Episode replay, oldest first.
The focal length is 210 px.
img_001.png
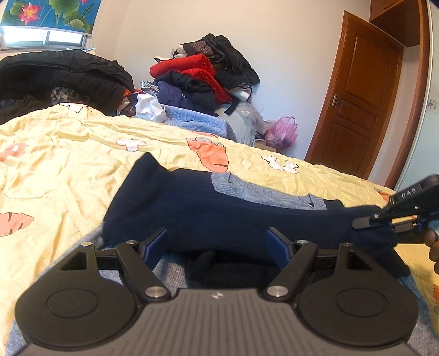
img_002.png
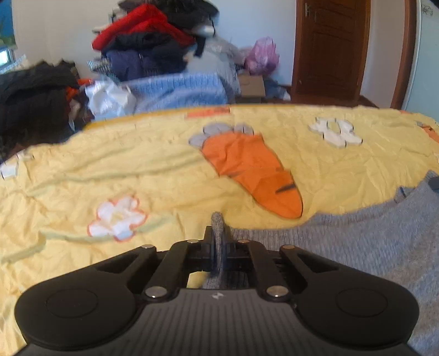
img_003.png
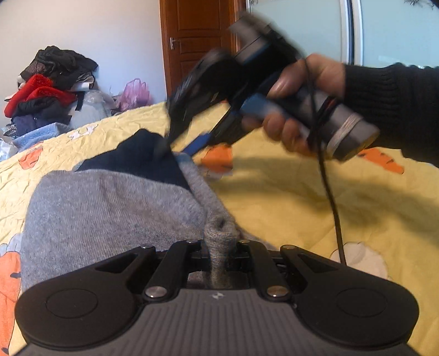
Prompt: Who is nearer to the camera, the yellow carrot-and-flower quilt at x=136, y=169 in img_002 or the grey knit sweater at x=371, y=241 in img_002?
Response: The grey knit sweater.

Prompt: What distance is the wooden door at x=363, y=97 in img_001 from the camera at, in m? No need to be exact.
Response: 1.8m.

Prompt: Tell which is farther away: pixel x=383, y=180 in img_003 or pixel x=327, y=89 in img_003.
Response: Pixel x=383, y=180 in img_003.

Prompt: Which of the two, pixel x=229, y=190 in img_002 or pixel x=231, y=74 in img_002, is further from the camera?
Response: Pixel x=231, y=74 in img_002.

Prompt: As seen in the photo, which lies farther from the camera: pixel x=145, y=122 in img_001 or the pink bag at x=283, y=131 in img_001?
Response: The pink bag at x=283, y=131 in img_001.

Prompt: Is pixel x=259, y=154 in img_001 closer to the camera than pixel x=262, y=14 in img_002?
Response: Yep.

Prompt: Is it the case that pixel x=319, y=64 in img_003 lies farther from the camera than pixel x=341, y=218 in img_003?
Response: Nope.

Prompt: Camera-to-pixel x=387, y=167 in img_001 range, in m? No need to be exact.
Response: 1.8m.

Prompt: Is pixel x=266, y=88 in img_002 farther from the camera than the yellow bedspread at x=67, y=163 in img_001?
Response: Yep.

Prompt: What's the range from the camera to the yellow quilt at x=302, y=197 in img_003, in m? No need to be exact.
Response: 0.2m.

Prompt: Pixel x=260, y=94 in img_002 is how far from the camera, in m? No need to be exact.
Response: 1.5m.

